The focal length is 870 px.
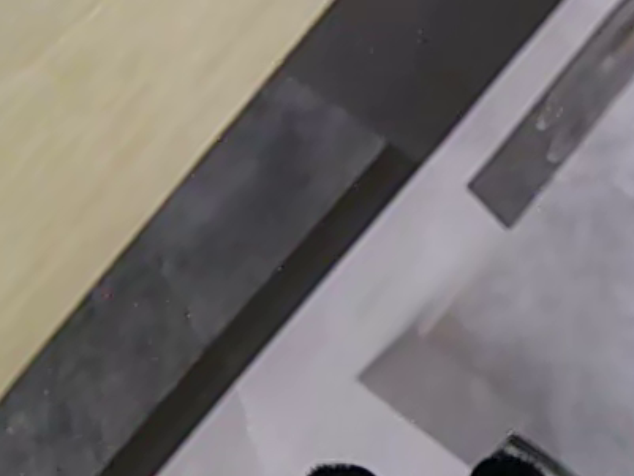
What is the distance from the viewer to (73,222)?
423 mm

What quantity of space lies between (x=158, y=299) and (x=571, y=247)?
0.742 ft

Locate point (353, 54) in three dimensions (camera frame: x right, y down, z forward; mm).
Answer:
(24, -104, 521)

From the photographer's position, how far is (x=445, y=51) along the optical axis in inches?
20.43

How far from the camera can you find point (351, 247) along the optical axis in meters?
0.496

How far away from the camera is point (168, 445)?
0.479 m

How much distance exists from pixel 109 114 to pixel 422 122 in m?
0.187

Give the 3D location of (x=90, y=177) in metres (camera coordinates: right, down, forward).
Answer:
(-0.091, -0.023, 0.408)

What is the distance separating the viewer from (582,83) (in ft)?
1.659

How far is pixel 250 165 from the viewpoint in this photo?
0.508 meters

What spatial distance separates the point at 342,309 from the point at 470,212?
9.1 centimetres

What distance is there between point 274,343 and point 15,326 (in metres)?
0.121

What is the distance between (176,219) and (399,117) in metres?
0.134

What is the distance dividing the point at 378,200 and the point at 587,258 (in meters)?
0.123

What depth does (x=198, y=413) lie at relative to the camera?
1.600 ft

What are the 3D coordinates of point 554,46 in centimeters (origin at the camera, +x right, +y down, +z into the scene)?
(14.1, -11.4, 51.3)

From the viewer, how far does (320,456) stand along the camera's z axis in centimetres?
46.6

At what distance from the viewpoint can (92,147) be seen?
394 mm
